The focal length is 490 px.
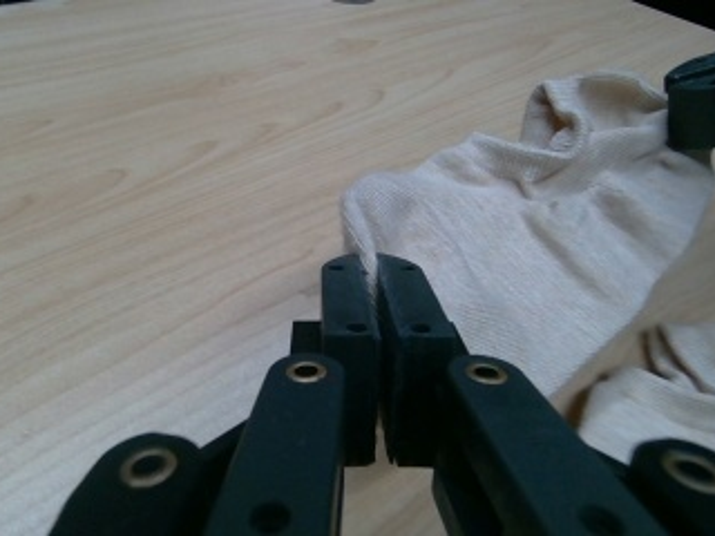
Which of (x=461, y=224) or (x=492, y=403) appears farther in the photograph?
(x=461, y=224)

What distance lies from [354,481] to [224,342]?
0.216ft

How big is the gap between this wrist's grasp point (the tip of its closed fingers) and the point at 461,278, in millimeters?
38

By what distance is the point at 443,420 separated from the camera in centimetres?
7.6

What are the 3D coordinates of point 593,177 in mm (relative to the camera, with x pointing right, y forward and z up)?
(82, 175, 32)

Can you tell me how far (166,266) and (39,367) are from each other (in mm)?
59

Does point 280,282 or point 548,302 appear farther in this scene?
point 280,282

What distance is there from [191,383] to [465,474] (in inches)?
4.62

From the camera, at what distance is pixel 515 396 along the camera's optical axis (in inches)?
2.64

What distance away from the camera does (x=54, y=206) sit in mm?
208

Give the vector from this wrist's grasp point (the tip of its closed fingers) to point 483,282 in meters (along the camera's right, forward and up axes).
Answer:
(0.035, 0.028, 0.003)

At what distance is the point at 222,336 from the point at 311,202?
8.5 cm

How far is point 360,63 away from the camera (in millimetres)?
336

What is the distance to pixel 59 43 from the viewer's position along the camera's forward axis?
0.310 m

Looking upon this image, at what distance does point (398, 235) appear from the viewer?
0.454ft

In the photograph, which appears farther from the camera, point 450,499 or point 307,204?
point 307,204

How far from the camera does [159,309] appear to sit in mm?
179

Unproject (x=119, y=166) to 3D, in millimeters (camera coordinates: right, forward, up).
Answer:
(-119, 233, 51)

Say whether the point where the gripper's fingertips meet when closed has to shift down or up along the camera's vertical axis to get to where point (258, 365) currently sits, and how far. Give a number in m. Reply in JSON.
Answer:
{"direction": "down", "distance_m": 0.027}

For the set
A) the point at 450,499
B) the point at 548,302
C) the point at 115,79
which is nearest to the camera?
the point at 450,499

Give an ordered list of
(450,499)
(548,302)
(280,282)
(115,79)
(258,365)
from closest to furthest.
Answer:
(450,499) < (548,302) < (258,365) < (280,282) < (115,79)

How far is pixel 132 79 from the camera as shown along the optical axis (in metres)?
0.289

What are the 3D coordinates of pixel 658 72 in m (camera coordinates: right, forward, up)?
(0.226, 0.383, 0.148)

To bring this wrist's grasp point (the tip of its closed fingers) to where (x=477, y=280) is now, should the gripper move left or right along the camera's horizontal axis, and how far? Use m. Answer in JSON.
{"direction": "right", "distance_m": 0.033}

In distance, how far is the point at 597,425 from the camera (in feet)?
0.532

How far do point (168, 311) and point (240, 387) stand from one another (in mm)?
43

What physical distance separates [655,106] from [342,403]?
17.0 centimetres
